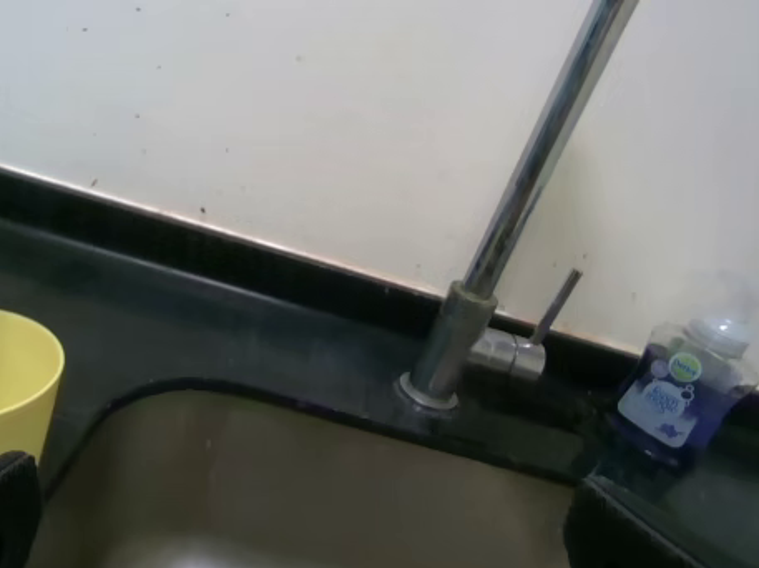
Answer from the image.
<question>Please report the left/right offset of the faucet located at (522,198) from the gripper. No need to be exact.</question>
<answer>Right by 0.15 meters.</answer>
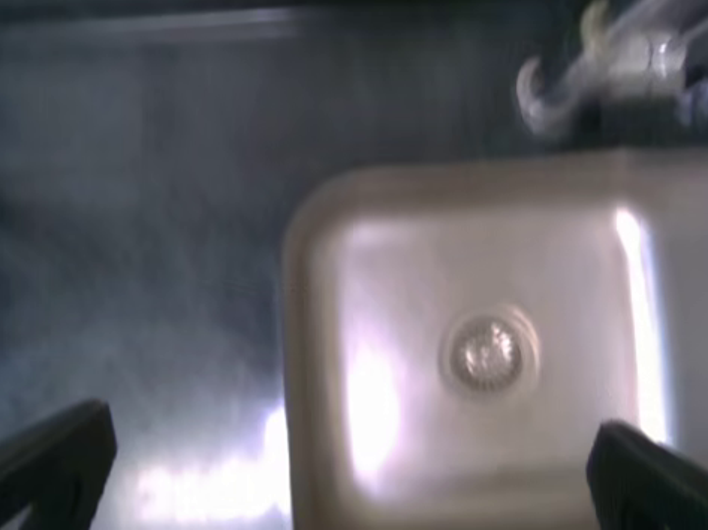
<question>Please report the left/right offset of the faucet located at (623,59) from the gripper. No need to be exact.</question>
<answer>Right by 0.20 meters.</answer>
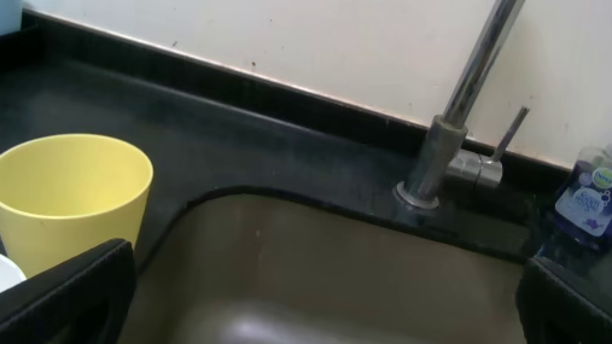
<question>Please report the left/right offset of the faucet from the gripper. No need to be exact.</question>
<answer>Right by 0.14 meters.</answer>
